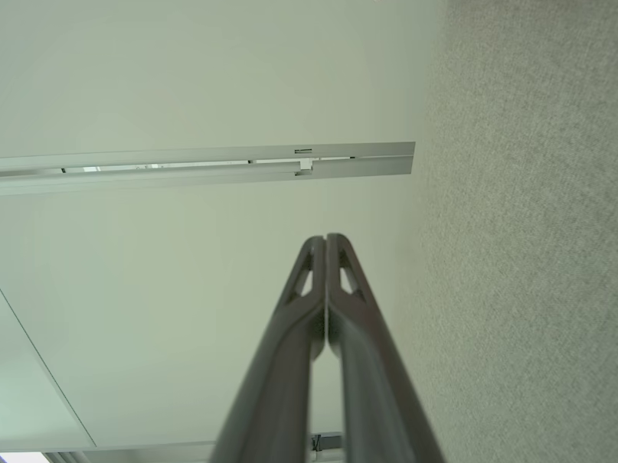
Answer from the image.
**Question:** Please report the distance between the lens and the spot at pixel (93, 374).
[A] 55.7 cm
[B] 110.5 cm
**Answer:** B

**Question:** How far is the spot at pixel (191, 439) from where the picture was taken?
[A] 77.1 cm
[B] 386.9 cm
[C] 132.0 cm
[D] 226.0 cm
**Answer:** C

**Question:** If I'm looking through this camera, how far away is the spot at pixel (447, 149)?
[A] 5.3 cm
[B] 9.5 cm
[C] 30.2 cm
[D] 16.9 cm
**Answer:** C

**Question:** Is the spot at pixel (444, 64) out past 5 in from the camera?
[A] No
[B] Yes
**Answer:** B

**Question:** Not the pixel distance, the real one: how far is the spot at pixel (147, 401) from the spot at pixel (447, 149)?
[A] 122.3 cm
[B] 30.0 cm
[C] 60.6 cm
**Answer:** A

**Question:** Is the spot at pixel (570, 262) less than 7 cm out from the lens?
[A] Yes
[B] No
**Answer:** B

